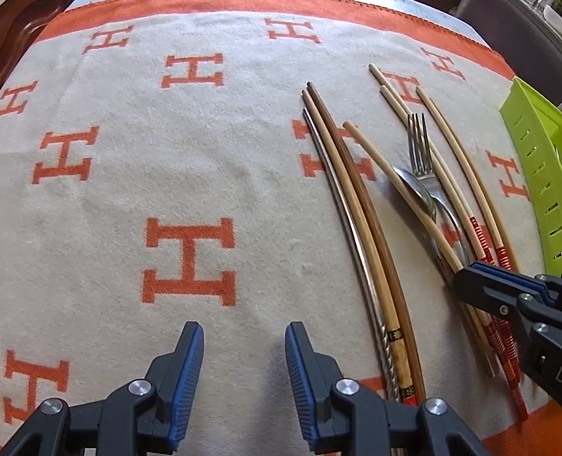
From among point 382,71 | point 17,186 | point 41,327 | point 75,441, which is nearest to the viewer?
point 75,441

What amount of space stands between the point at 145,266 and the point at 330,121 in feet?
0.467

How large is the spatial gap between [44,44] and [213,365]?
14.31 inches

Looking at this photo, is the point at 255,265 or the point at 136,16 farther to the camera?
the point at 136,16

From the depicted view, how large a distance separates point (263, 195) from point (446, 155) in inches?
5.81

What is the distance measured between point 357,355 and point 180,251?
10.2cm

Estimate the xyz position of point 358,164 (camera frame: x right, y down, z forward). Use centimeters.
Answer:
(4.9, -3.9, 18.1)

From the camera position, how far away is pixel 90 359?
0.113 meters

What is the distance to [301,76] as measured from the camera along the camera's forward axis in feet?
0.690

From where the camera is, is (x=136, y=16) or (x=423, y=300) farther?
(x=136, y=16)

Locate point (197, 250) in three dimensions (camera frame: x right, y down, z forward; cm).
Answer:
(-4.1, 1.1, 14.5)

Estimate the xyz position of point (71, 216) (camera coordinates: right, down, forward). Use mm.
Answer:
(-118, -8, 141)

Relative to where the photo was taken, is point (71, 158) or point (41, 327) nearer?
point (41, 327)

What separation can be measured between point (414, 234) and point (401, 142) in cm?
7.1

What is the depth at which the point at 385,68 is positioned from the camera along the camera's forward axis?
9.29 inches

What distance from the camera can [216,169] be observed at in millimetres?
165

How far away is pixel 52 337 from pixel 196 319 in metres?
0.079

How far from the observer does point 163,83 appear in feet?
0.624

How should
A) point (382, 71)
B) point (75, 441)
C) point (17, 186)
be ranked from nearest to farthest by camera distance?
point (75, 441) < point (17, 186) < point (382, 71)

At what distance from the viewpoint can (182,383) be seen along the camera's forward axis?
7.7 cm

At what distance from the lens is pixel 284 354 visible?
13.1cm

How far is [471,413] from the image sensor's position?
0.418 ft

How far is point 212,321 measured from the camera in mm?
132
